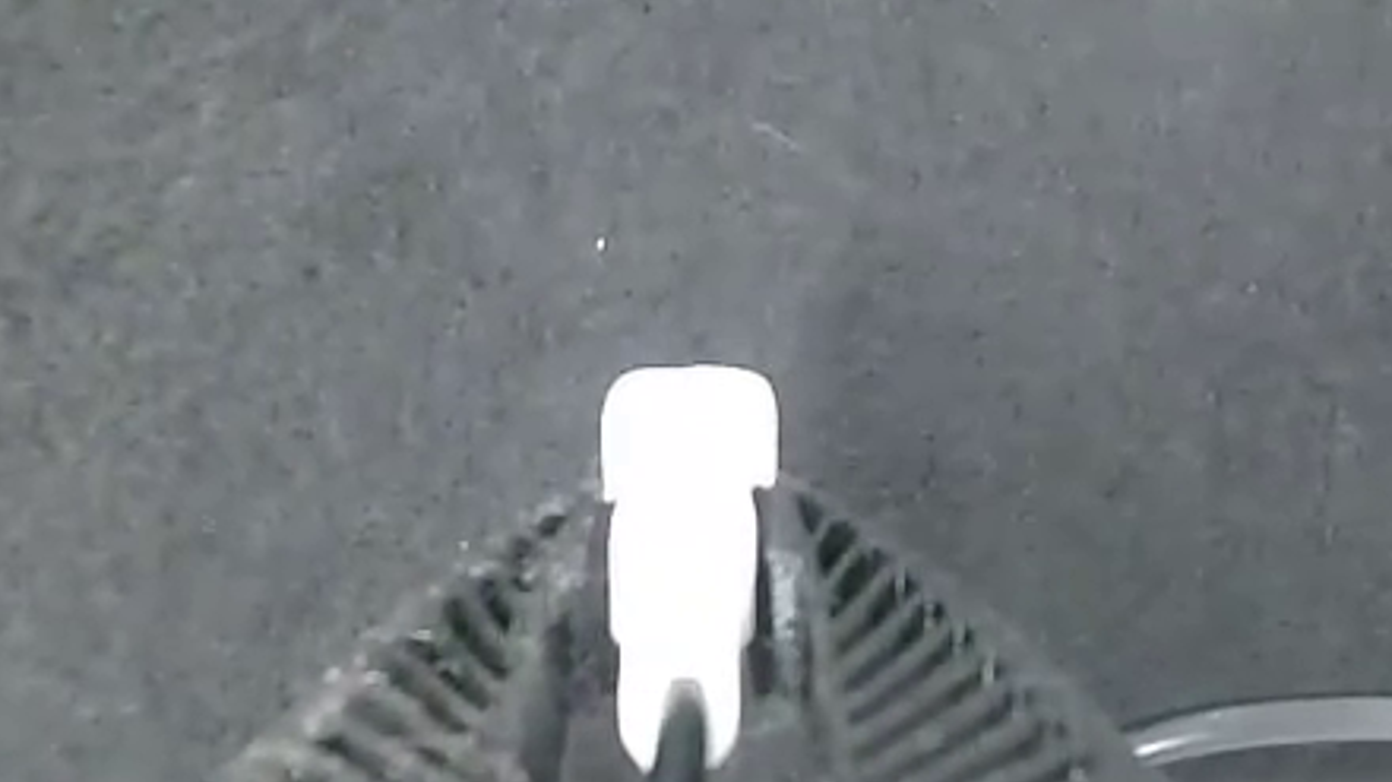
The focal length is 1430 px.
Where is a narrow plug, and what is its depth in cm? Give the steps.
Location: (684, 441)
Edges: (609, 566), (757, 566)
Span in pixels = 757 − 609 = 148 px
Real span ≈ 1.3 cm
Distance = focal length × real span ÷ span in pixels = 1430 × 1.3 ÷ 148 = 12.6 cm
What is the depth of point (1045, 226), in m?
0.171
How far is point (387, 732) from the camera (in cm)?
9.6
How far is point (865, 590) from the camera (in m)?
0.114
